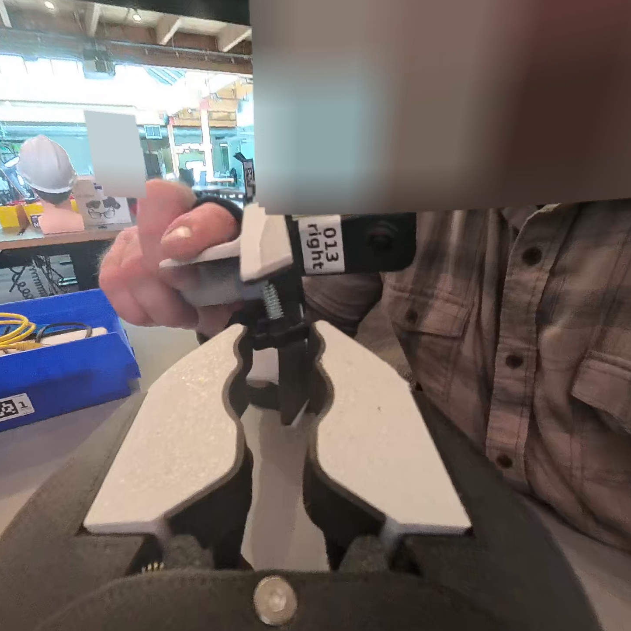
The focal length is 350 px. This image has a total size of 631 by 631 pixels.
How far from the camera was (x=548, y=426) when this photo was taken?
0.30 metres

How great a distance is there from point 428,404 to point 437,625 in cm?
5.1

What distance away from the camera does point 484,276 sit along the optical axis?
13.20 inches

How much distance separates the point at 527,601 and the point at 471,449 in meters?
0.03

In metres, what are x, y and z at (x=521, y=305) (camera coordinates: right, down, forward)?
(0.162, -0.005, 0.306)

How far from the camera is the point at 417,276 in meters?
0.38

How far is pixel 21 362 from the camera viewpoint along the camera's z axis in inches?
14.34

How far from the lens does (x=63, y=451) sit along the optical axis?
14.03 inches

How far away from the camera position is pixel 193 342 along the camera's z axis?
24.66 inches

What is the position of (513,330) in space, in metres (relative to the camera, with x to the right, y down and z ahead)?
(0.164, 0.016, 0.317)

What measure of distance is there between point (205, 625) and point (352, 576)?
2.1cm

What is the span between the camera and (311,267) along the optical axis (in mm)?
270

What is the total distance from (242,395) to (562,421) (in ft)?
0.99

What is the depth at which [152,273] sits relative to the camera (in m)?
0.19

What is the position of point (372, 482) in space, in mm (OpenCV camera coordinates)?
(11, 33, 68)

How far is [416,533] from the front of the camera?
6.0 cm

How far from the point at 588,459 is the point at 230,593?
340mm
